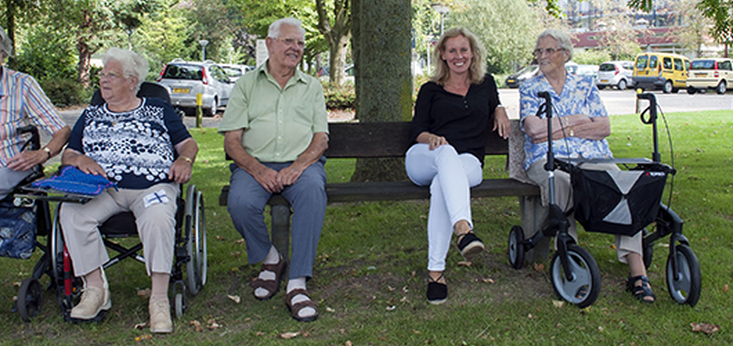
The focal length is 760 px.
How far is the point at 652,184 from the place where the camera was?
4092 mm

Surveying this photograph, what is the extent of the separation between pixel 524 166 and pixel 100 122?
265 centimetres

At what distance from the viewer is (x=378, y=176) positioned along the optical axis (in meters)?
6.56

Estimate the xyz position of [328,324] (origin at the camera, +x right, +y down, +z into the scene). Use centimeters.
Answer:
(-20, 78, 396)

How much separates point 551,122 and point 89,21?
97.3 ft

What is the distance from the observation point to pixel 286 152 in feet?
15.2

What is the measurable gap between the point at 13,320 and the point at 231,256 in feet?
5.35

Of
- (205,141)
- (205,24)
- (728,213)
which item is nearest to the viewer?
(728,213)

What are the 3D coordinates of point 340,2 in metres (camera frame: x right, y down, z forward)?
(-0.80, -5.30, 23.46)

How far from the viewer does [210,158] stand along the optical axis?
10.9 metres

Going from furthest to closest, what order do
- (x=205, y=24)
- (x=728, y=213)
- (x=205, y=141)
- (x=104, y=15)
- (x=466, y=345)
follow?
1. (x=205, y=24)
2. (x=104, y=15)
3. (x=205, y=141)
4. (x=728, y=213)
5. (x=466, y=345)

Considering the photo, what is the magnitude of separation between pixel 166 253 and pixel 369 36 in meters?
2.94

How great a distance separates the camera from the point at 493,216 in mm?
6348

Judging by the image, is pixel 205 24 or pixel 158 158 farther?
pixel 205 24

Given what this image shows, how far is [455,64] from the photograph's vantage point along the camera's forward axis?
489 cm

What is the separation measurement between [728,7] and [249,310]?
7360mm

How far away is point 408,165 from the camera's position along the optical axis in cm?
479

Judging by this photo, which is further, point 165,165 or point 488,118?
point 488,118

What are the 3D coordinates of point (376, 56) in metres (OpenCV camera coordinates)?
(0.08, -0.95, 6.19)

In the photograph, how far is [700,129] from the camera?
48.1ft

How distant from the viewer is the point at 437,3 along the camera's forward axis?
3232 centimetres

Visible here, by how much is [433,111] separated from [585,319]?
5.39 feet

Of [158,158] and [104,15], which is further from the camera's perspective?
[104,15]
